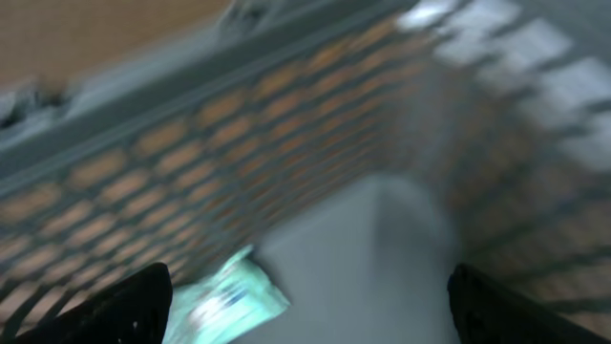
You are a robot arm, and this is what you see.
**Question:** Is the surface at <499, 172> nearer the camera than the surface at <270, 249> is? (yes/no)
**Answer:** Yes

**Question:** Tell me how far it is between the surface at <270, 249> and the surface at <191, 195>. I need it in meters.
**Answer:** 0.14 metres

**Question:** Estimate the distance from the camera to the surface at <129, 21>. I need it in meters.
**Answer:** 0.14 metres

**Question:** Estimate, in the real 3D scene, the distance from the surface at <342, 328> to the surface at <129, 21>. I need it in meters.
**Answer:** 0.30 metres

**Question:** How far is the surface at <307, 39> from where the picture was taken (meters)?
**Answer:** 0.17 metres

**Question:** What's farther from the viewpoint: the surface at <342, 328> or the surface at <191, 195>?
**Answer:** The surface at <342, 328>

**Question:** Quick one: depth of the surface at <25, 128> (meters)?
**Answer:** 0.13 metres

